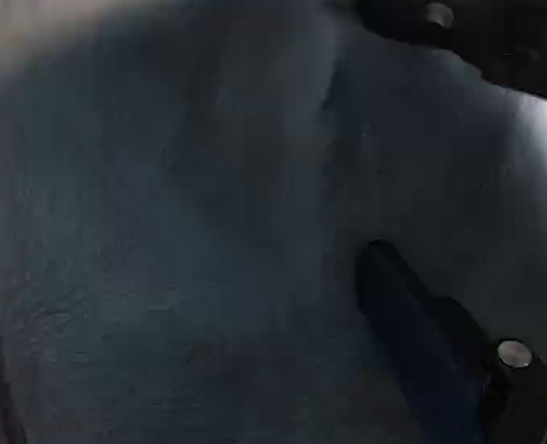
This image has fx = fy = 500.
[request] Measure the spot at pixel (1, 57) to the spot at pixel (489, 410), straight line. Measure in millimetres.
[reply] 194 millimeters
[request] Report the depth value at the spot at pixel (499, 431). Measure in millimetres.
[reply] 66 millimeters
[request] What distance is there between the spot at pixel (519, 42) and the spot at pixel (499, 431) in millimetres?
[reply] 75 millimeters
[request] How far back from the lens is the spot at pixel (489, 410) in millimetres?
[reply] 74 millimeters
[request] Give the depth of the spot at pixel (1, 57) relative to the camera. Measure in millimetres.
[reply] 165 millimeters
[request] Tell me the distance from the viewpoint to the spot at pixel (519, 42). Measure in millimetres.
[reply] 93 millimeters
